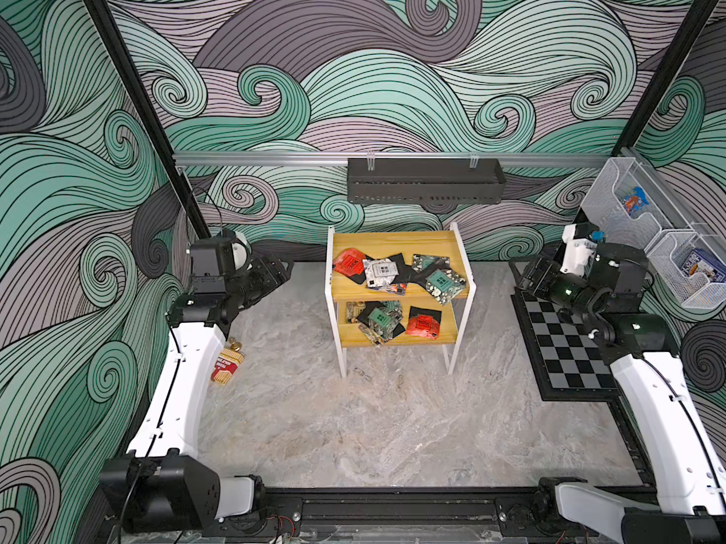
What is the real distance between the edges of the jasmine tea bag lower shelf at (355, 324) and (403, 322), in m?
0.119
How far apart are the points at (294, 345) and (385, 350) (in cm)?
26.5
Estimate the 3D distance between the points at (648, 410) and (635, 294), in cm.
15.9
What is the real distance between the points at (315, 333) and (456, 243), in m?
0.499
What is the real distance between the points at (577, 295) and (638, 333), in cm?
11.4
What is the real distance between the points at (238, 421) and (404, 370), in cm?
44.0
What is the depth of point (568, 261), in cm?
61.8
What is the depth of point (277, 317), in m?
1.089
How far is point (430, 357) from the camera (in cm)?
101.6
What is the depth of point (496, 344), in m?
1.032
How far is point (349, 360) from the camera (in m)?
0.996
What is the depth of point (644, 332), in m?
0.470
